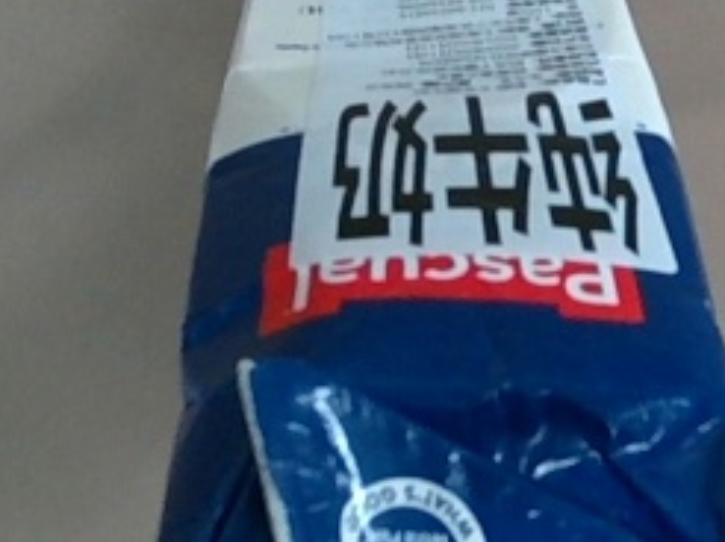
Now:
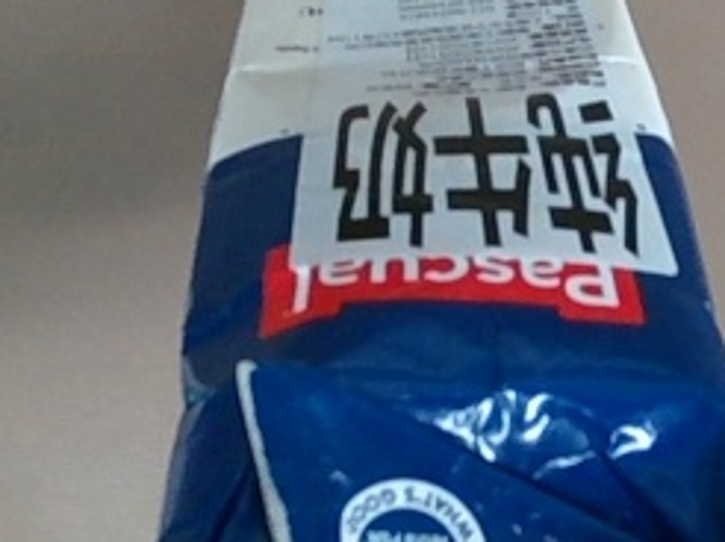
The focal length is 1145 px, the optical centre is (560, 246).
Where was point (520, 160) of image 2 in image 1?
moved
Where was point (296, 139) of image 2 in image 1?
moved
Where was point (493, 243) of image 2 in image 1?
moved
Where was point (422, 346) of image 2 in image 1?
moved
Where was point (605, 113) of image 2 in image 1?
moved
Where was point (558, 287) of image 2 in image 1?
moved
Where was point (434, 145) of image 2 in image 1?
moved
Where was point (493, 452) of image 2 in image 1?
moved
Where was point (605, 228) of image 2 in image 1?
moved
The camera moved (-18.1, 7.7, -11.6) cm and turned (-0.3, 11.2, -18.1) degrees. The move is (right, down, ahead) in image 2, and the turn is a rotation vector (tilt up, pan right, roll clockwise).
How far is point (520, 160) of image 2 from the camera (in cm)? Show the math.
Match in image 1: it moved, so can't triangulate
Estimated depth ≈ 16.0 cm
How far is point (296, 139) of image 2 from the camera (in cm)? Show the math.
Match in image 1: it moved, so can't triangulate
Estimated depth ≈ 16.4 cm
